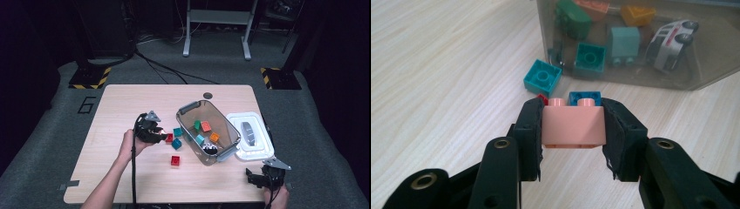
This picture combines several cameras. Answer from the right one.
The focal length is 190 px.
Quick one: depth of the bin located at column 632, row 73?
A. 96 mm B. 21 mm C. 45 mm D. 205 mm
D

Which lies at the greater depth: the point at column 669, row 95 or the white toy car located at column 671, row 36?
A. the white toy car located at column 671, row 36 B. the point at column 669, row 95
B

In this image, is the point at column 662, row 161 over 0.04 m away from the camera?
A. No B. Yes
B

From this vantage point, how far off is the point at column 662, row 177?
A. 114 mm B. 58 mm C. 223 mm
B

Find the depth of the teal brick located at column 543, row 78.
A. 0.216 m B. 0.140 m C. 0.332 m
A

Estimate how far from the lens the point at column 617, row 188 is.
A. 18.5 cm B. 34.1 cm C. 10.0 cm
A

